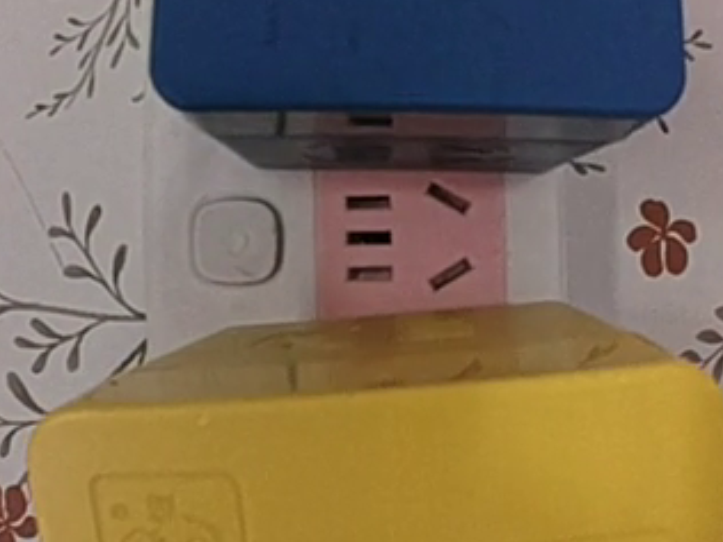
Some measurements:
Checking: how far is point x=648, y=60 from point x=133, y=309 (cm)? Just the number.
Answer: 12.7
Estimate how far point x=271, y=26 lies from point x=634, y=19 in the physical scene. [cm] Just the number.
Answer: 3.9
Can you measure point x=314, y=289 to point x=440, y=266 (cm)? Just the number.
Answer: 2.3
